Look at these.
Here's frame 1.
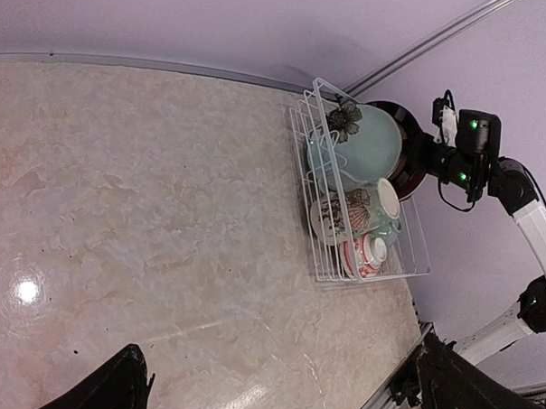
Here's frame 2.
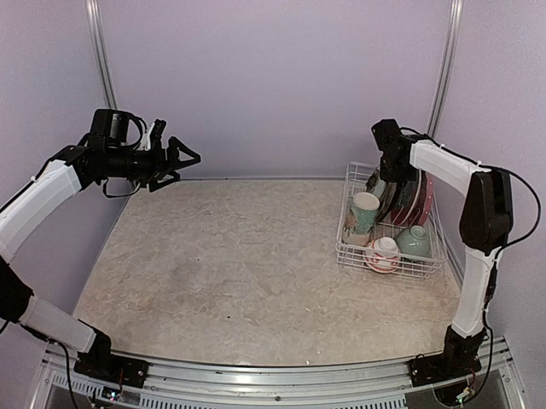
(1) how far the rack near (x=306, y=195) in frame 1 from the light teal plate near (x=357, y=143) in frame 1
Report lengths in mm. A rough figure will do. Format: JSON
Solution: {"result_mm": 151}
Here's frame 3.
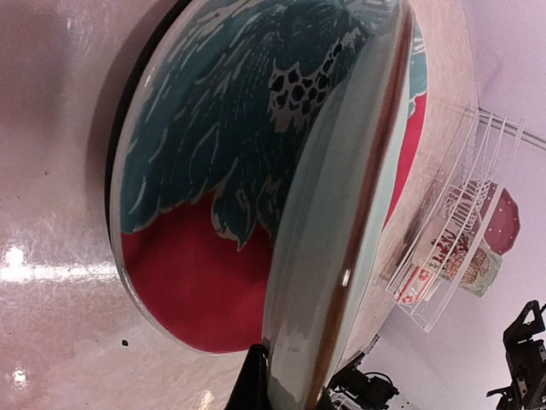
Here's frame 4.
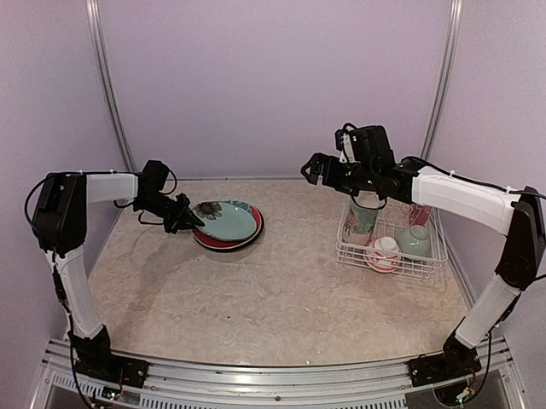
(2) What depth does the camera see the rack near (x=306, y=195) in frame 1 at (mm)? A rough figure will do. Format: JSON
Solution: {"result_mm": 629}
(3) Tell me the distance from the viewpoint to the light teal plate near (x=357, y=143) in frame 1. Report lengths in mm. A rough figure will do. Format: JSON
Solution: {"result_mm": 630}
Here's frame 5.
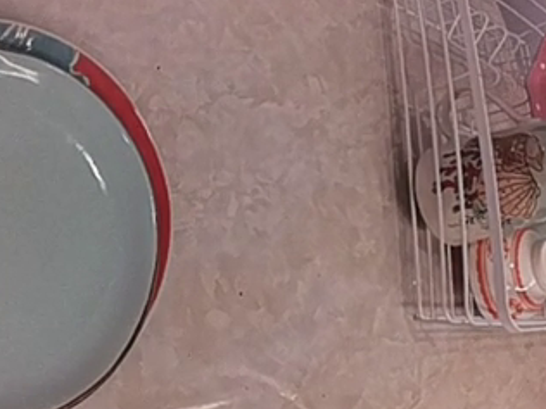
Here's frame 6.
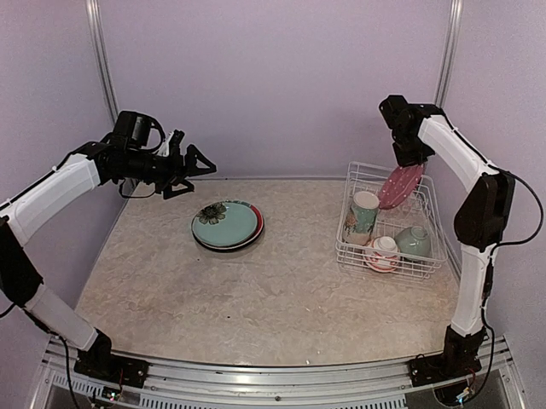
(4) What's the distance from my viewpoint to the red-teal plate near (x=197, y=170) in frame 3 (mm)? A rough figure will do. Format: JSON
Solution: {"result_mm": 101}
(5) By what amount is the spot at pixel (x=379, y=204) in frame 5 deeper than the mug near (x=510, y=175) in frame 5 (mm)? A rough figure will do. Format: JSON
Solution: {"result_mm": 82}
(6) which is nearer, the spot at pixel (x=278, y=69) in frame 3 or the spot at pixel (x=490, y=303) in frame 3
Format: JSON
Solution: {"result": "spot at pixel (x=278, y=69) in frame 3"}
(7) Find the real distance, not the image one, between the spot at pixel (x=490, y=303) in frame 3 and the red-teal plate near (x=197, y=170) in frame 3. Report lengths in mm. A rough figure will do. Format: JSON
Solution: {"result_mm": 875}
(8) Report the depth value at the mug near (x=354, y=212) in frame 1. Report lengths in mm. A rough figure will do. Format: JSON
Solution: {"result_mm": 507}
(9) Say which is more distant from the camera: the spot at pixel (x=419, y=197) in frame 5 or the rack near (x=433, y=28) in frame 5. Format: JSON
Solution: {"result": "rack near (x=433, y=28) in frame 5"}
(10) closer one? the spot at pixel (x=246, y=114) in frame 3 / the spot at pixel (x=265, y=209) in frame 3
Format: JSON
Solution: {"result": "spot at pixel (x=246, y=114) in frame 3"}
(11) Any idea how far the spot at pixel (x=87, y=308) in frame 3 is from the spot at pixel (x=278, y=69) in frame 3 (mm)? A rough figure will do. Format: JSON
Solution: {"result_mm": 131}
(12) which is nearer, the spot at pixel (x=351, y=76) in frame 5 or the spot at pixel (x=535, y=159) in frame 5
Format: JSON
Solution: {"result": "spot at pixel (x=535, y=159) in frame 5"}
